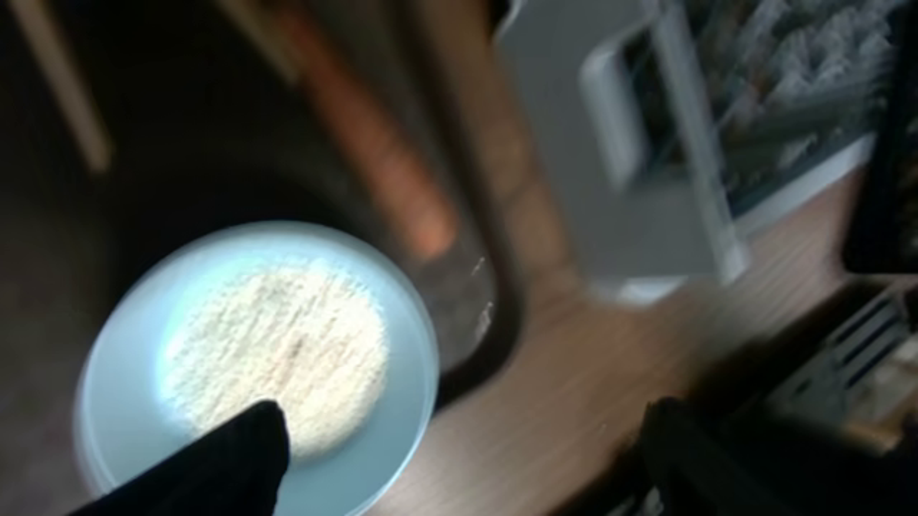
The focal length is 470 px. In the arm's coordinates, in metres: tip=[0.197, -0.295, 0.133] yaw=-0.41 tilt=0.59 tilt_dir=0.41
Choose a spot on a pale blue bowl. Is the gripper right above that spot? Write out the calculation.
Pale blue bowl: pixel (129, 435)
Going straight down, the gripper lands at: (344, 324)
Gap right in the picture: about -0.077 m
Gap up in the picture: about -0.033 m
Picture right, in the arm's axes = (cos(yaw), sin(yaw)) = (cos(-0.41), sin(-0.41)) = (0.917, -0.399)
Picture up, in the arm's axes = (-sin(yaw), cos(yaw)) = (0.399, 0.917)
Move = gap right * picture right + gap up * picture up = -0.077 * (0.917, -0.399) + (-0.033) * (0.399, 0.917) = (-0.084, 0.000) m
Goal = tip + move = (0.197, -0.295) + (-0.084, 0.000) = (0.113, -0.295) m
Distance to move = sqrt((-0.084)^2 + 0.000^2) = 0.084 m
Lined up (within 0.02 m)? 0.084 >= 0.02, so no
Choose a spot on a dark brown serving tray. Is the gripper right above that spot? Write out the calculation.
Dark brown serving tray: pixel (227, 162)
Going straight down, the gripper lands at: (344, 324)
Gap right in the picture: about -0.047 m
Gap up in the picture: about 0.070 m
Picture right, in the arm's axes = (cos(yaw), sin(yaw)) = (cos(-0.41), sin(-0.41)) = (0.917, -0.399)
Picture up, in the arm's axes = (-sin(yaw), cos(yaw)) = (0.399, 0.917)
Move = gap right * picture right + gap up * picture up = -0.047 * (0.917, -0.399) + 0.070 * (0.399, 0.917) = (-0.015, 0.083) m
Goal = tip + move = (0.197, -0.295) + (-0.015, 0.083) = (0.182, -0.212) m
Distance to move = sqrt((-0.015)^2 + 0.083^2) = 0.084 m
Lined up (within 0.02 m)? 0.084 >= 0.02, so no
